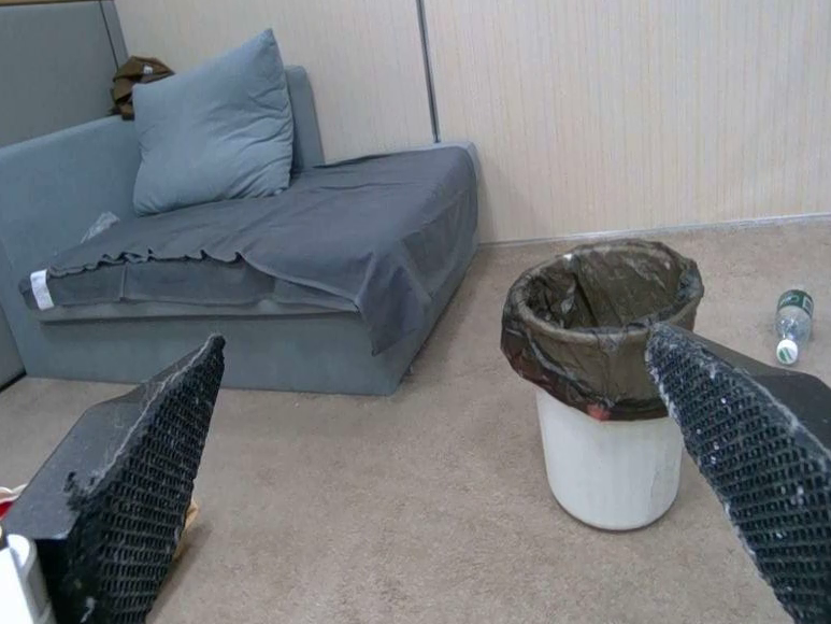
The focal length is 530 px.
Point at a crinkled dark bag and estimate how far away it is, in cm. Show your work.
Position in the image: (579, 311)
Opposite edges: (569, 405), (622, 240)
Size in the image = sqrt((622 - 569)**2 + (405 - 240)**2) = 173 px
Real size ~ 25.2 cm
Depth = focal length * real size / size in the image = 530 * 25.2 / 173 = 77.2 cm
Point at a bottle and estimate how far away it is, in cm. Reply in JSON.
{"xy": [794, 309], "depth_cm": 98.6}
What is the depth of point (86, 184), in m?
1.73
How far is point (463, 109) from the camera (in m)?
1.64
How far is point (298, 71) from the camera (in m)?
1.74
